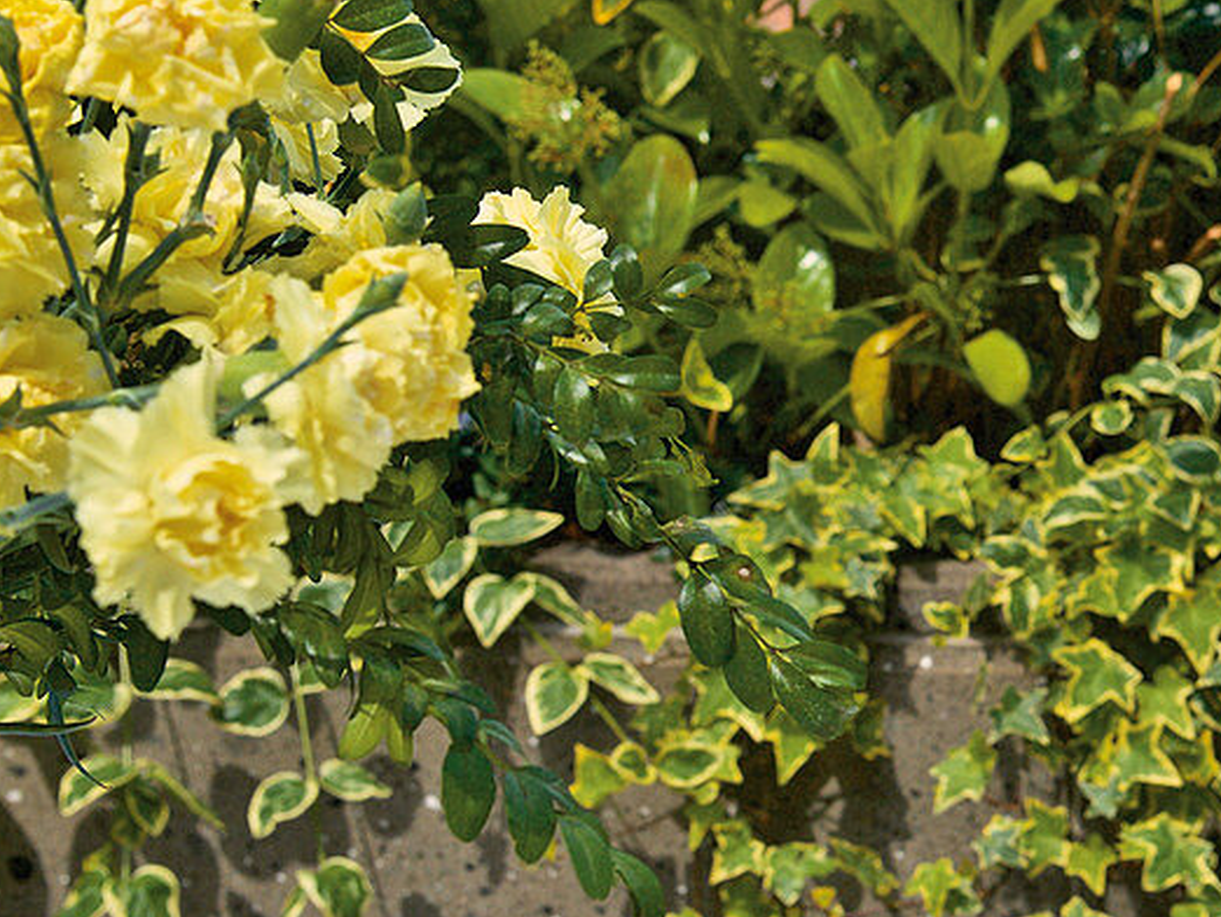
Q: The yellow carnation at [181, 504] — depth in centimeters? Reply in plain English.
A: In camera coordinates, the yellow carnation at [181, 504] has a depth of 91.1 centimeters.
Q: Distance between the point at [19, 265] and the yellow carnation at [181, 504] please
Measure in centimeters. Reply in plain English.
A: Measured in 3D, the distance from the point at [19, 265] to the yellow carnation at [181, 504] is 8.9 centimeters.
Q: Depth reading at the point at [228, 319] in centimeters? Reply in plain English.
A: In camera coordinates, the point at [228, 319] has a depth of 98.3 centimeters.
Q: Find the depth of the point at [19, 265]. Measure in centimeters. Reply in plain English.
A: The point at [19, 265] has a depth from the camera of 96.1 centimeters.
Q: What depth would a depth sensor at the camera report for the point at [12, 83] in centimeters? Reply in plain English.
A: The distance from the camera to the point at [12, 83] is 94.2 centimeters.
